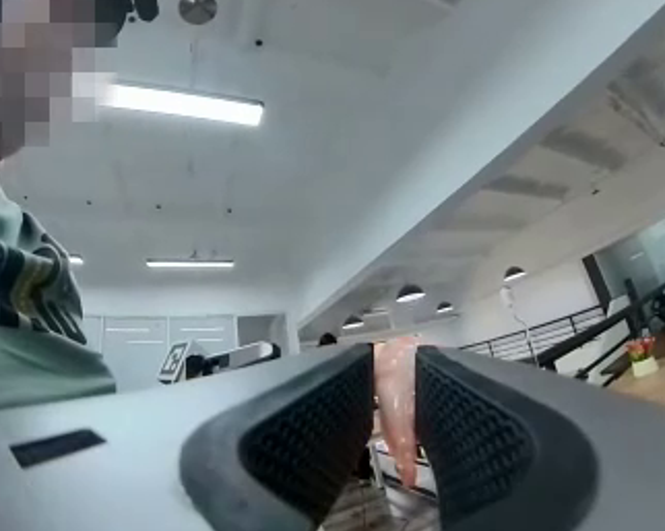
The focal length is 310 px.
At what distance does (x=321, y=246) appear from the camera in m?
4.788

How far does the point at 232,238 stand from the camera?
19.095ft

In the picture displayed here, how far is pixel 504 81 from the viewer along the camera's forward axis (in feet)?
4.733

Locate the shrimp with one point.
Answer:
(395, 412)

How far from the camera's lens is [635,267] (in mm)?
5691

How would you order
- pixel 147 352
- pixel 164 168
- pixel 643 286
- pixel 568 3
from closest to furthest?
pixel 568 3
pixel 164 168
pixel 147 352
pixel 643 286

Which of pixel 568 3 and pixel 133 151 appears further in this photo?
pixel 133 151

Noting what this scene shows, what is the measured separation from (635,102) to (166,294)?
7933mm

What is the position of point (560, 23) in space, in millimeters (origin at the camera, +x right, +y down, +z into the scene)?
(1160, -1233, 1020)

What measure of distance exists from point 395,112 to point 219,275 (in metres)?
4.360

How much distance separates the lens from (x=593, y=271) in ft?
20.073

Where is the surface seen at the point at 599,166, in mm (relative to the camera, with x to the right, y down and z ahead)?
(5346, -1801, 4590)

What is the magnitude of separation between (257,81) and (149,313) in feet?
14.015

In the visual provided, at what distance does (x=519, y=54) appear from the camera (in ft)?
4.300

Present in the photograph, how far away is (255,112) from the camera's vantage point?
6.391 ft

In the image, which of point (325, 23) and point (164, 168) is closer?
point (325, 23)

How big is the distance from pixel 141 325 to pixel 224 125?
12.247ft

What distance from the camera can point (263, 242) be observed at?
6091 mm
